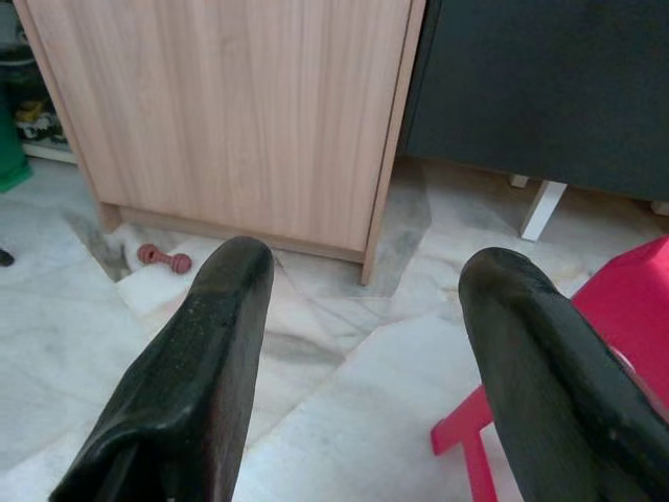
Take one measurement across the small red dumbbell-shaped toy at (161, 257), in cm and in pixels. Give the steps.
Real size ≈ 11.2 cm
Edges: (138, 250), (190, 267)
Apparent size = √((190 - 138)² + (267 - 250)²) = 55 px
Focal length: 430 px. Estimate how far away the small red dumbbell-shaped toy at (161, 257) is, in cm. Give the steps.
Depth = focal length × real size / apparent size = 430 × 11.2 / 55 = 87.6 cm
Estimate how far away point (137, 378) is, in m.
0.059
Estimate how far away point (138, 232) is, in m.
0.902
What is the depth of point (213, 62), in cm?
60.7
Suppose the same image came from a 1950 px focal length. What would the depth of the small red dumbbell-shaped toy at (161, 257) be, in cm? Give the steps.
Depth = focal length × real size / apparent size = 1950 × 11.2 / 55 = 397.1 cm
